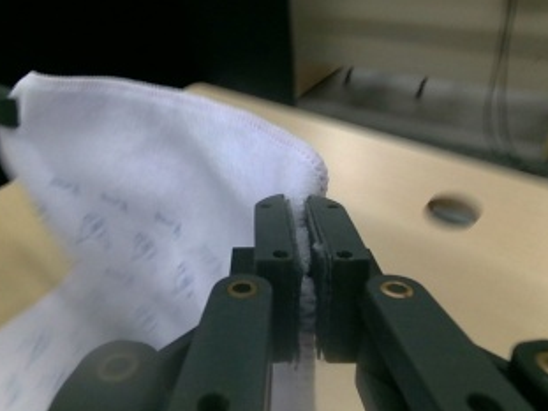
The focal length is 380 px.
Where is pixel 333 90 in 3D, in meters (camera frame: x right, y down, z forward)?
(0.327, -0.631, 2.114)

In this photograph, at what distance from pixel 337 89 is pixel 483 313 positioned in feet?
6.440

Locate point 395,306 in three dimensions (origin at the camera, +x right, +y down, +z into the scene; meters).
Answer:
(0.021, 0.018, 0.068)

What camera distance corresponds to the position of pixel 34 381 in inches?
12.44

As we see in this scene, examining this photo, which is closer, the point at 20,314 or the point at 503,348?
the point at 503,348

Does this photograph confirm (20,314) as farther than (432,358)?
Yes

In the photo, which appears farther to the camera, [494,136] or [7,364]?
[494,136]

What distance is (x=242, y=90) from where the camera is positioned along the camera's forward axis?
4.518 feet

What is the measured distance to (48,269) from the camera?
420mm

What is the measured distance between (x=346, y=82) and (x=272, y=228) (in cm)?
223.1

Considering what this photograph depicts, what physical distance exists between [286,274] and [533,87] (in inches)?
59.85

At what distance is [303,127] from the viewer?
1.831ft

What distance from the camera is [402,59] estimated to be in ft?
4.905

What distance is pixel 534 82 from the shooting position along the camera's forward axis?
126.2cm

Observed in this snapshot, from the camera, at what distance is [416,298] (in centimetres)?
7.0

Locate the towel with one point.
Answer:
(154,205)

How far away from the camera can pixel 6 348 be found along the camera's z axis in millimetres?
347

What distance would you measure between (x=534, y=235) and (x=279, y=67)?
1.214 m
